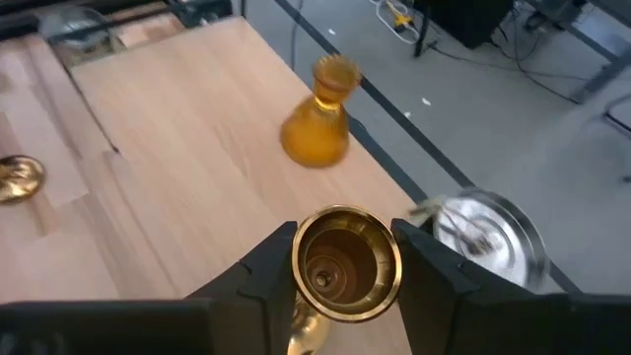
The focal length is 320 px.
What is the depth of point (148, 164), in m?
0.279
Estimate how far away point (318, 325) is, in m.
0.225
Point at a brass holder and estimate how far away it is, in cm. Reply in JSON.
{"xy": [338, 264], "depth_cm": 10.5}
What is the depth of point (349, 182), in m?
0.309
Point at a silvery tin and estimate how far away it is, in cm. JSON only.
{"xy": [490, 240], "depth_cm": 19.9}
